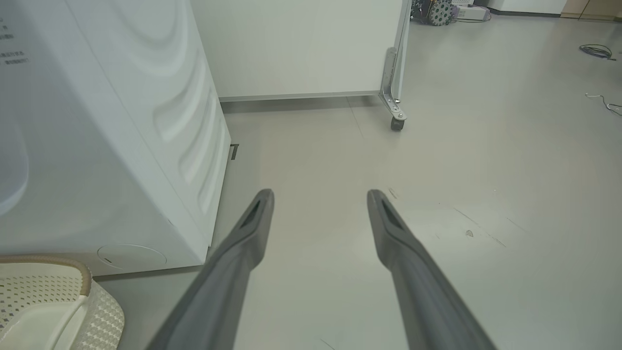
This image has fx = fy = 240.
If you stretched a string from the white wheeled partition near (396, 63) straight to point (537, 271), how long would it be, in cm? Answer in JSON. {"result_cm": 77.7}
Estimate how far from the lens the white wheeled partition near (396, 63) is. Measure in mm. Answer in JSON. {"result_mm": 878}
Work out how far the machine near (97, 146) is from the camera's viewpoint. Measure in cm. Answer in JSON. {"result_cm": 26.6}
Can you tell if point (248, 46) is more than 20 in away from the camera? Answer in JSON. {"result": true}
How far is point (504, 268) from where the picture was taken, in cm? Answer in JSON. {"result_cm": 51.3}
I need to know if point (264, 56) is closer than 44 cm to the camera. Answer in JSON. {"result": false}
